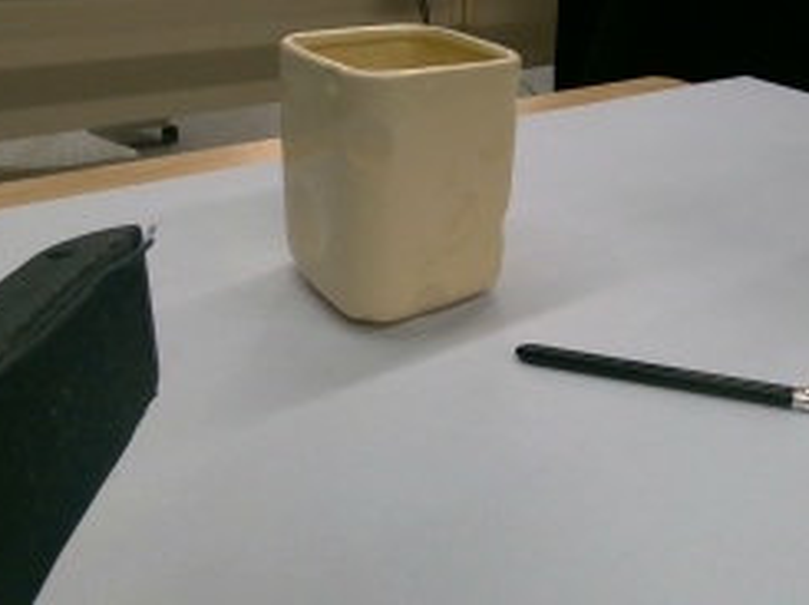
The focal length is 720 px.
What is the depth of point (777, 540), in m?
0.206
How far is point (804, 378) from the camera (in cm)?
27.7
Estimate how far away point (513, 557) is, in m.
0.199
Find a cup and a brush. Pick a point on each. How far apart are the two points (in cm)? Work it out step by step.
Cup: pixel (397, 166), depth: about 26.5 cm
Brush: pixel (678, 378), depth: about 26.9 cm
Difference across the image: about 13.2 cm
Depth difference = 26.9 - 26.5 = 0.4 cm
Straight-line distance = sqrt(difference across the image^2 + depth difference^2) = sqrt(13.2^2 + 0.4^2) = 13.2 cm
